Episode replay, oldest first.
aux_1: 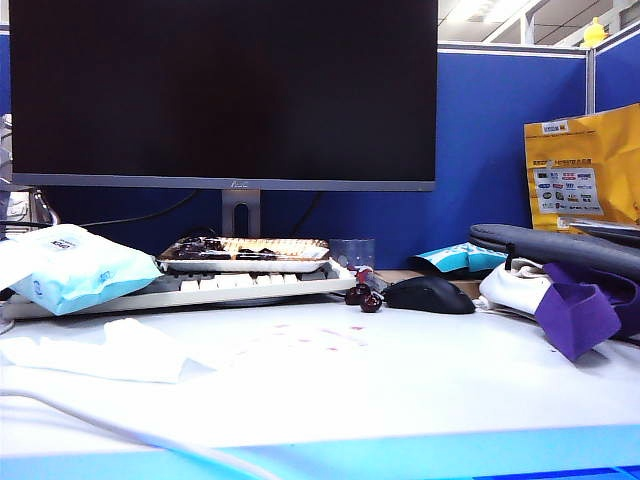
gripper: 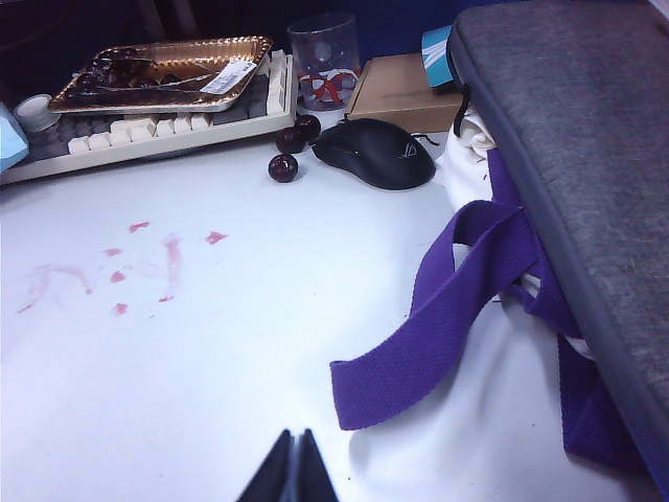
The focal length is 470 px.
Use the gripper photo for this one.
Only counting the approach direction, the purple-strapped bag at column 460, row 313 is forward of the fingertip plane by 10.8 centimetres.
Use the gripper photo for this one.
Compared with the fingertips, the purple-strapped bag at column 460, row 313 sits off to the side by 6.1 centimetres right.
